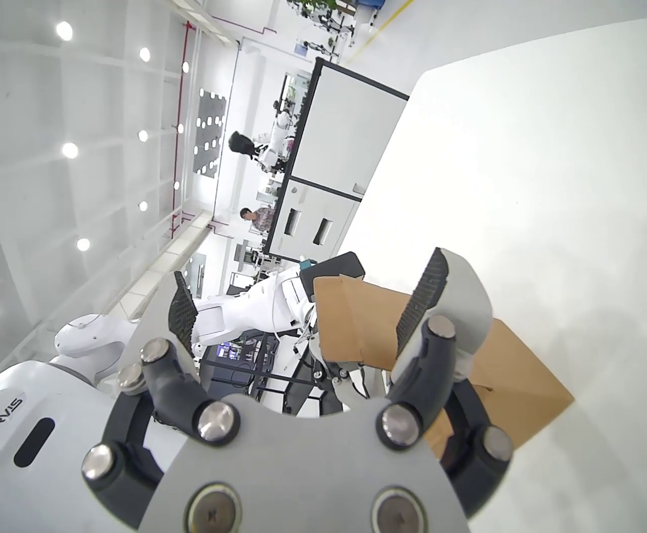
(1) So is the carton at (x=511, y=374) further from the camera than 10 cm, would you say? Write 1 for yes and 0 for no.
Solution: 1
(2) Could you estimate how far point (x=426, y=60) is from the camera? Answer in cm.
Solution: Roughly 154.3 cm.
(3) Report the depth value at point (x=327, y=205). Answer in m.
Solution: 0.937 m from the camera.
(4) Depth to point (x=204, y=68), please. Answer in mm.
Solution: Point (x=204, y=68) sits about 5643 mm away.
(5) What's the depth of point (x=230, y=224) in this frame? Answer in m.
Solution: I'd estimate 6.840 m.
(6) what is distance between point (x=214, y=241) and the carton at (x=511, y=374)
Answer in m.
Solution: It comes to 6.890 m.
